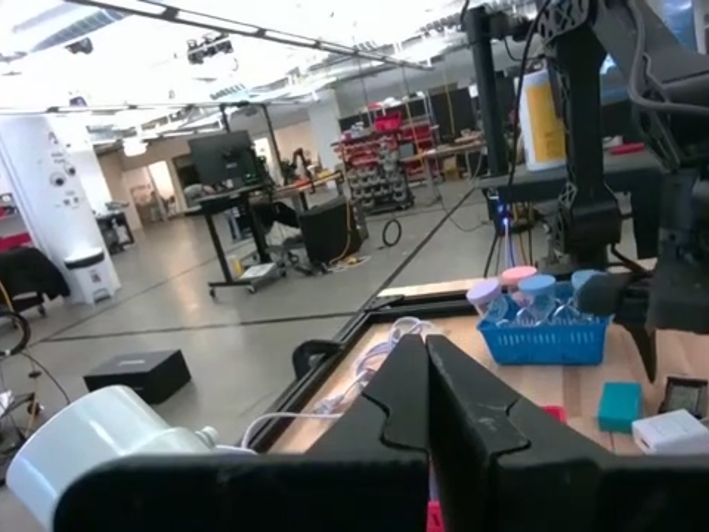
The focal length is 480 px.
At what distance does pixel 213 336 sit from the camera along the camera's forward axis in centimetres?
355.6

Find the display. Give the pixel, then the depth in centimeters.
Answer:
(680, 398), 42.5 centimeters

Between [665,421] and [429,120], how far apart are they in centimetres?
513.4

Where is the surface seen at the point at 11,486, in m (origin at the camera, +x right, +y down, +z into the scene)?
(-0.218, 0.141, 0.315)

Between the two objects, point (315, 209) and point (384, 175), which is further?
point (384, 175)

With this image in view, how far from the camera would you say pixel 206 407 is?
2545 mm

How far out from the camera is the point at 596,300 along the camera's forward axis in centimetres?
44.3

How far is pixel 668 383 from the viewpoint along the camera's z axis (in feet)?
1.46

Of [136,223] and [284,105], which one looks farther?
[136,223]

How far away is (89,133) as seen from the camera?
544.1cm

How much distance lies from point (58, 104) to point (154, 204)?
1370mm

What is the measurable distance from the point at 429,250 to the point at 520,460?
4.22 meters

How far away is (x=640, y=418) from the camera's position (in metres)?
0.42

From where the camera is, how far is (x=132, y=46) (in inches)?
202.94

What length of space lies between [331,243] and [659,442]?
13.884 feet

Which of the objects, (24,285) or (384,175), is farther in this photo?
(384,175)

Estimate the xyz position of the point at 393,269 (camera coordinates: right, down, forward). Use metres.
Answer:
(0.333, 0.032, 3.987)

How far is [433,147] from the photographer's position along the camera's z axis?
207.40 inches
